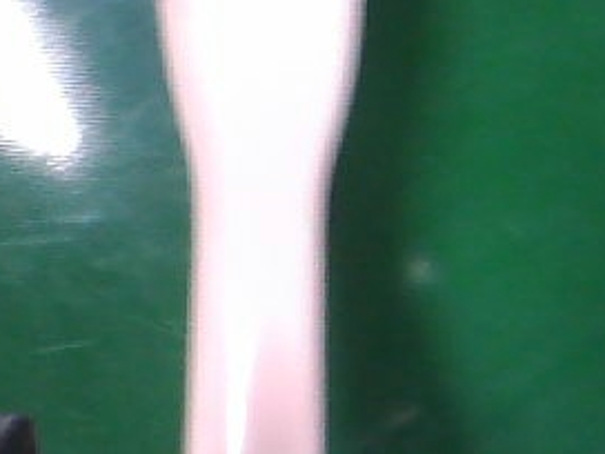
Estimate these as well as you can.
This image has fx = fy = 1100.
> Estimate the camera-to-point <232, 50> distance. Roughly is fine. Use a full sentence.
In camera coordinates, point <232, 50> has a depth of 20cm.
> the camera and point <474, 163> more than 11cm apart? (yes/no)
yes
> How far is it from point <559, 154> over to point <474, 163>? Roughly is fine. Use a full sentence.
In the real scene, point <559, 154> and point <474, 163> are separated by 2cm, point to point.
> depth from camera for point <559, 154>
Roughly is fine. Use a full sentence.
From the lens, point <559, 154> is about 26cm away.
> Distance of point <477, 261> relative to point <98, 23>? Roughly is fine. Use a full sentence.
In the real scene, point <98, 23> and point <477, 261> are separated by 11cm, point to point.
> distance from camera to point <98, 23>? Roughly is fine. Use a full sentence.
Point <98, 23> lies at roughly 26cm from the camera.
